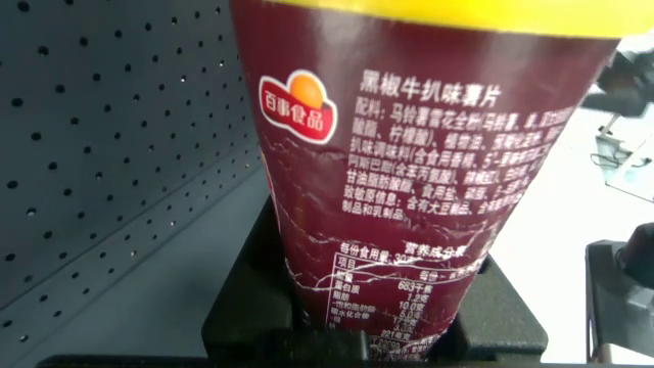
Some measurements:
### From where this photo was taken, how far away is the surface at <76, 267>?
10.8 in

### Work out how far the surface at <385, 158> is from the camera's viewpoint.
1.8 in

### What's the depth to the surface at <109, 308>?
11.8 in

### Let me check the distance from the pegboard at <92, 153> to the surface at <220, 209>.
7.2 in

### Which one is farther, camera-wise: the pegboard at <92, 153> or the surface at <181, 199>?
The surface at <181, 199>

### Camera distance of the surface at <220, 209>?
16.5 in

